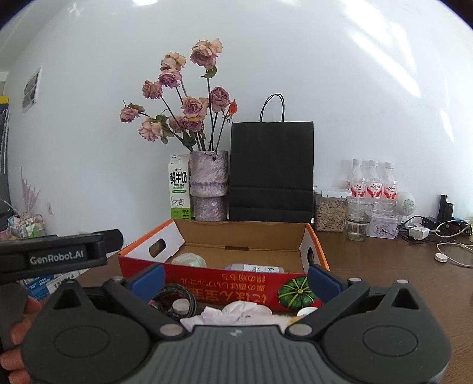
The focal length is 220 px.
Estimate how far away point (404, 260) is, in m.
0.403
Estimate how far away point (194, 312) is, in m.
0.250
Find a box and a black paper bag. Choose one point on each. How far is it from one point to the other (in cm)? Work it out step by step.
Box: at (178, 168), depth ≈ 71.3 cm
Black paper bag: at (271, 156), depth ≈ 61.9 cm
Offset in the image plane ≈ 30.0 cm
Depth offset = 71.3 - 61.9 = 9.4 cm
Straight-line distance = sqrt(offset in the image plane^2 + depth offset^2) = sqrt(30.0^2 + 9.4^2) = 31.4 cm
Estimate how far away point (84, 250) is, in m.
0.119
